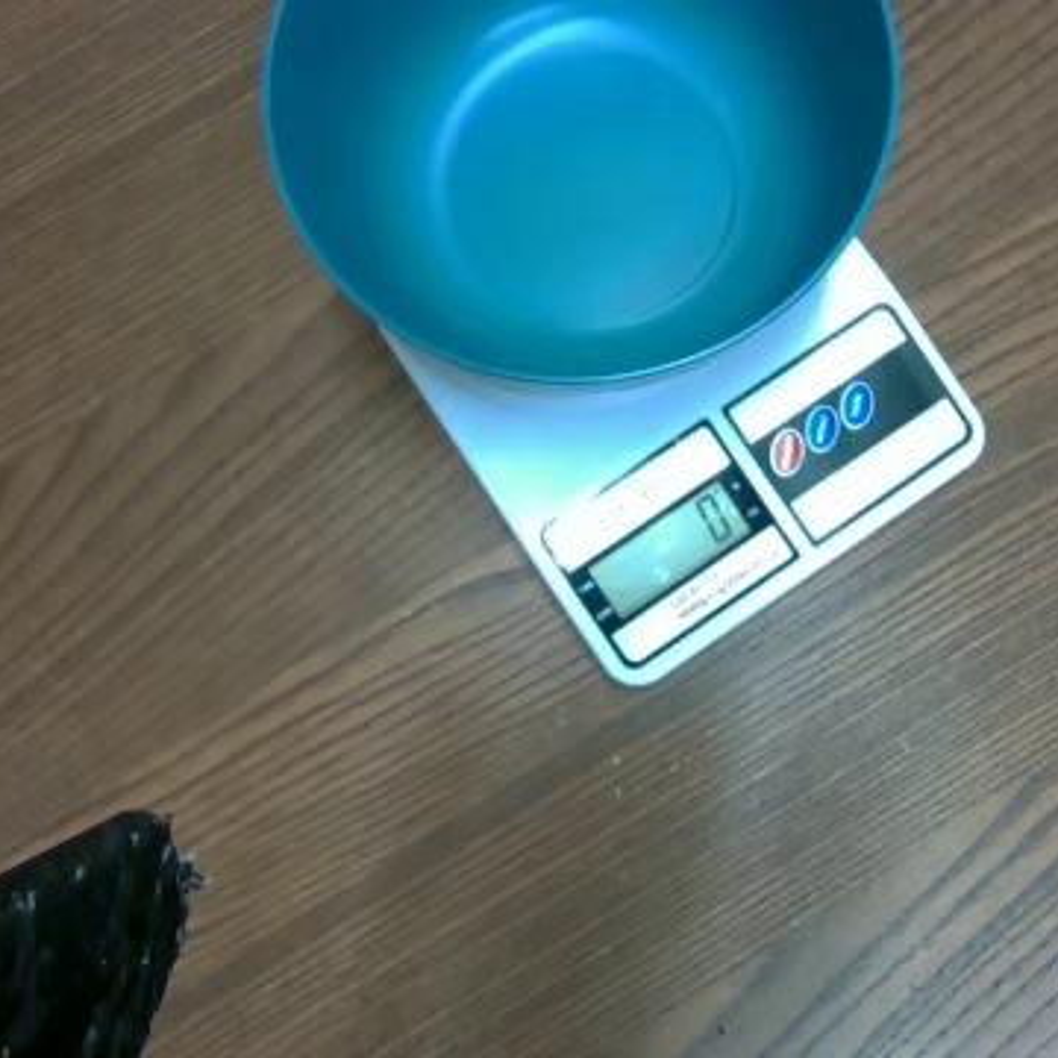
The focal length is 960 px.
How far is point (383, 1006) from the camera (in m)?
0.314
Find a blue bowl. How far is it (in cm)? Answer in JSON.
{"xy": [583, 171], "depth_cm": 31.4}
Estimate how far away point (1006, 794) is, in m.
0.322
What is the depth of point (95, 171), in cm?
35.6
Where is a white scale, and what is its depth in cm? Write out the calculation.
Pixel: (695, 483)
Endpoints: (507, 518), (880, 272)
Span in the image = √((880 - 507)² + (518 - 272)²) = 447 px
Physical span ≈ 15.0 cm
Depth = focal length × physical span / span in the image = 960 × 15.0 / 447 = 32.2 cm
